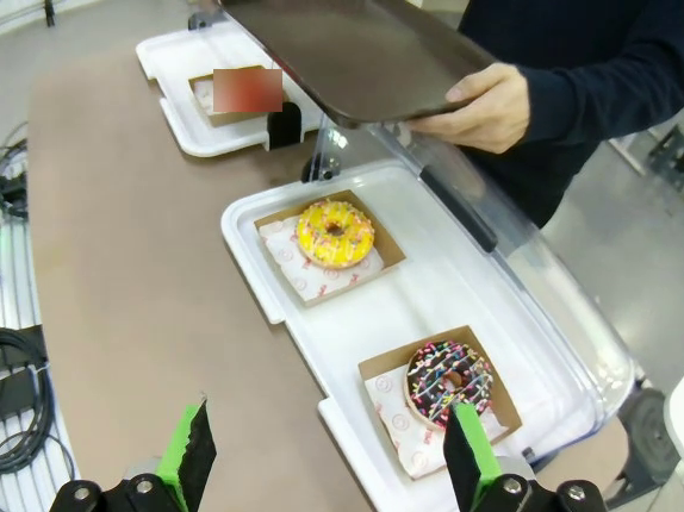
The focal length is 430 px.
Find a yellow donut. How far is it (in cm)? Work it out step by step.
Pixel: (336, 235)
Edge pixels: (308, 208), (360, 259)
Apparent span = √((360 − 308)² + (259 − 208)²) = 73 px
Physical span ≈ 9.3 cm
Depth = focal length × physical span ÷ apparent span = 430 × 9.3 ÷ 73 = 54.8 cm
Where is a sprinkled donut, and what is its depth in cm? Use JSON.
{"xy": [447, 369], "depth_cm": 42.6}
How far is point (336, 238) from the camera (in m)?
0.51
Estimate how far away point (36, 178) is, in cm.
56.7
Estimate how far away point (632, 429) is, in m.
0.97
